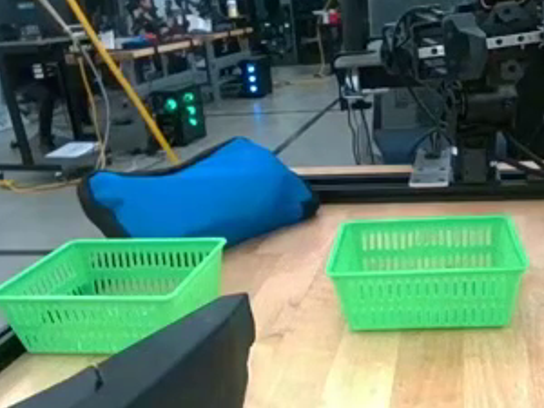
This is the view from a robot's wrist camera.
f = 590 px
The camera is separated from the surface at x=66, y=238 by 329.8 cm.
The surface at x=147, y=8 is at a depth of 521.6 cm.
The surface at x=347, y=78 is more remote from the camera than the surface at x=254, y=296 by 62.7 cm.
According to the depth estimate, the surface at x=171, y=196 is 66.3 cm from the camera.
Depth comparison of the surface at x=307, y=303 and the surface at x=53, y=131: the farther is the surface at x=53, y=131.
